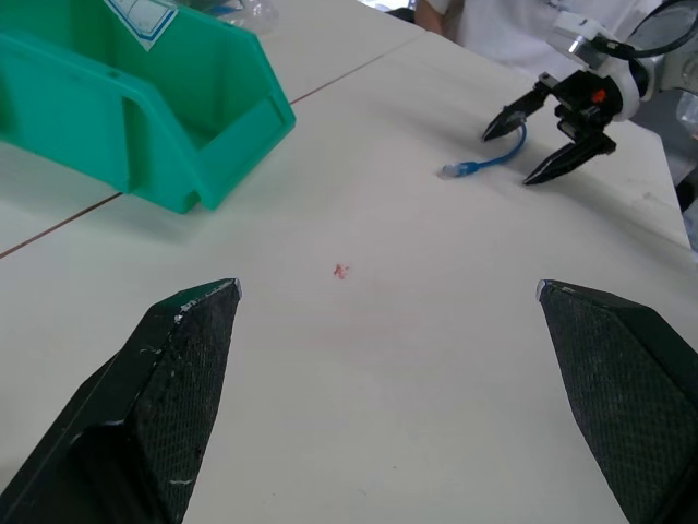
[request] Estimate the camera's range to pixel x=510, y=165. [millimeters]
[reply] 423 millimeters
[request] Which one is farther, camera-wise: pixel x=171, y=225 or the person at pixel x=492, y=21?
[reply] The person at pixel x=492, y=21
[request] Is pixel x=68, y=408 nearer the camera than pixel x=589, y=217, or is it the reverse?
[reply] Pixel x=68, y=408
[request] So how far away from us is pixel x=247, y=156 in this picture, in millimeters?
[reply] 266 millimeters
